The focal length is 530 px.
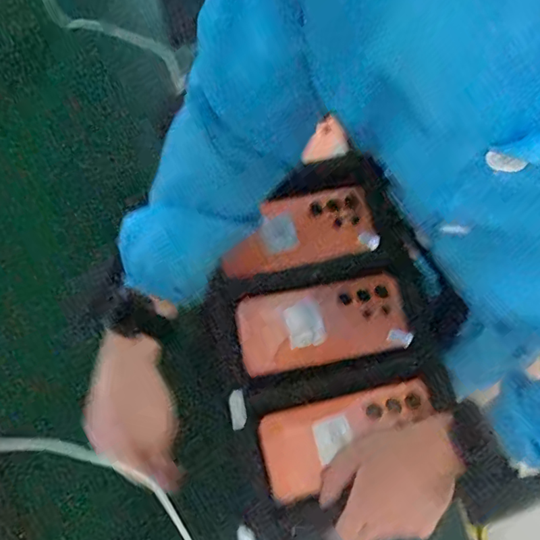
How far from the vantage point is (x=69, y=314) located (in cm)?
81.4

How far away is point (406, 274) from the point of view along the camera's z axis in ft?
1.828

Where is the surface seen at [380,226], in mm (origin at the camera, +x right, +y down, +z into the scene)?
(122, -48, 586)

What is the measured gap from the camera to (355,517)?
0.470 m

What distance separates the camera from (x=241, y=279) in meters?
0.570

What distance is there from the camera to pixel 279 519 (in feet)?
1.605

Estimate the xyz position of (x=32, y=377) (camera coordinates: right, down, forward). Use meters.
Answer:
(-0.354, 0.161, 0.793)

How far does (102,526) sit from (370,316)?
40.2cm

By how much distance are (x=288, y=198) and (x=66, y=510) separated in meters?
0.448

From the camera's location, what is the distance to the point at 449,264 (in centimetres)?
48.3

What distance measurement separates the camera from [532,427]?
0.421m

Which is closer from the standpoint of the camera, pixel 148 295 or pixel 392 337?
pixel 148 295

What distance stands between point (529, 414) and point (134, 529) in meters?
0.464

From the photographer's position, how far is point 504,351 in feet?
1.876

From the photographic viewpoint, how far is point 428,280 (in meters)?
0.553

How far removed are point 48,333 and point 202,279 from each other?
0.461 metres

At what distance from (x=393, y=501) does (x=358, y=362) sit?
0.133m

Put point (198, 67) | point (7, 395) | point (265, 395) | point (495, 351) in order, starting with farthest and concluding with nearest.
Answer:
point (7, 395) > point (495, 351) > point (265, 395) > point (198, 67)

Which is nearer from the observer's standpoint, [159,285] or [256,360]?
[159,285]

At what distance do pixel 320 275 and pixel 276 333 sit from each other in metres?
0.082

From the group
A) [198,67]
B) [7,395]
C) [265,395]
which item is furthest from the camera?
[7,395]

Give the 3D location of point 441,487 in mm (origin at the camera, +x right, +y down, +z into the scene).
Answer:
(153, 194, 475)

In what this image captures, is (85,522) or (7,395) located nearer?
(85,522)
